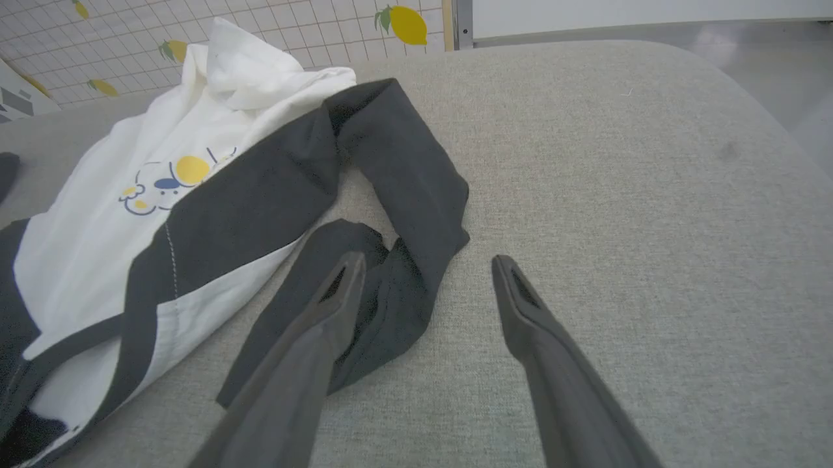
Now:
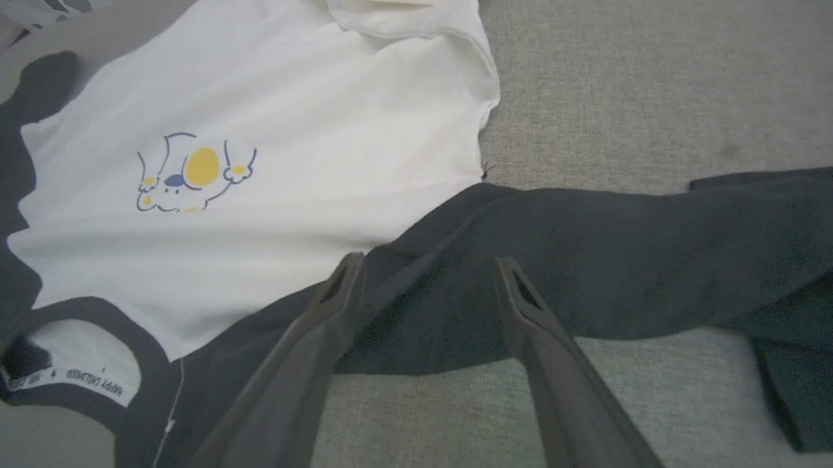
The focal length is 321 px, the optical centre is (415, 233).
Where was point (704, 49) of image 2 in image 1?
[514, 143]
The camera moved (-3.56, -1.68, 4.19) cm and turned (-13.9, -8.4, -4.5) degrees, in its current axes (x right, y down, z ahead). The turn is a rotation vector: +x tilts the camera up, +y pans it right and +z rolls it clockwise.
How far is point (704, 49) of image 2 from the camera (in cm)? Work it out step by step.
In image 1: (514, 143)
Lens distortion: too large to triangulate
Estimated depth ≈ 15.3 cm
